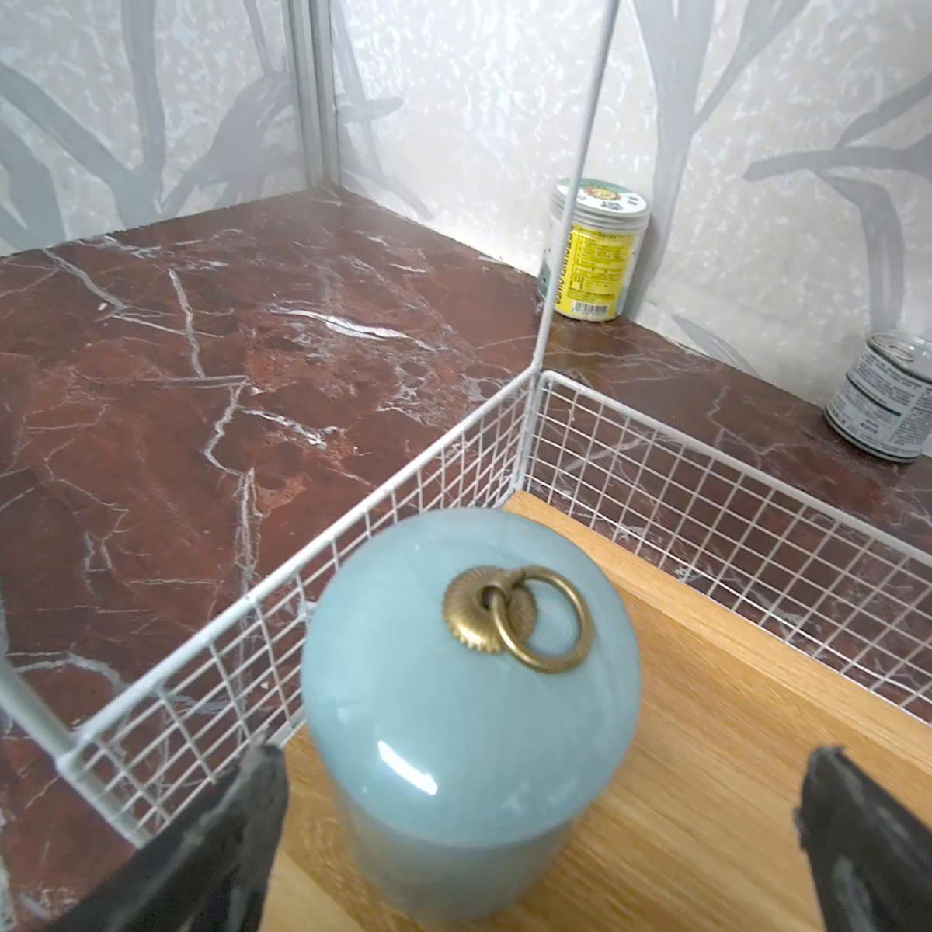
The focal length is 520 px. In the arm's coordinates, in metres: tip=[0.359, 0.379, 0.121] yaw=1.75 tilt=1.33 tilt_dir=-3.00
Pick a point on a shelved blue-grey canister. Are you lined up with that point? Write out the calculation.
Shelved blue-grey canister: pixel (473, 665)
Spot straight below the gripper: (534, 802)
Gap right in the picture ≈ -0.015 m
Gap up in the picture ≈ 0.021 m
Picture right, in the arm's axes = (cos(yaw), sin(yaw)) = (cos(1.75), sin(1.75)) = (-0.178, 0.984)
Picture up, in the arm's axes = (-sin(yaw), cos(yaw)) = (-0.984, -0.178)
Move = gap right × picture right + gap up × picture up = -0.015 × (-0.178, 0.984) + 0.021 × (-0.984, -0.178) = (-0.018, -0.018) m
Goal = tip + move = (0.359, 0.379) + (-0.018, -0.018) = (0.341, 0.361) m
Length of the move = √((-0.018)² + (-0.018)²) = 0.025 m
Lined up (within 0.02 m)? 0.025 ≥ 0.02, so no
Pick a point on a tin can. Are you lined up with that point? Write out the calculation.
Tin can: pixel (908, 380)
Spot straight below the gripper: (534, 802)
Gap right in the picture ≈ 0.256 m
Gap up in the picture ≈ 0.270 m
Picture right, in the arm's axes = (cos(yaw), sin(yaw)) = (cos(1.75), sin(1.75)) = (-0.178, 0.984)
Picture up, in the arm's axes = (-sin(yaw), cos(yaw)) = (-0.984, -0.178)
Move = gap right × picture right + gap up × picture up = 0.256 × (-0.178, 0.984) + 0.270 × (-0.984, -0.178) = (-0.311, 0.204) m
Goal = tip + move = (0.359, 0.379) + (-0.311, 0.204) = (0.048, 0.583) m
Length of the move = √((-0.311)² + 0.204²) = 0.372 m
Lined up (within 0.02 m)? 0.372 ≥ 0.02, so no
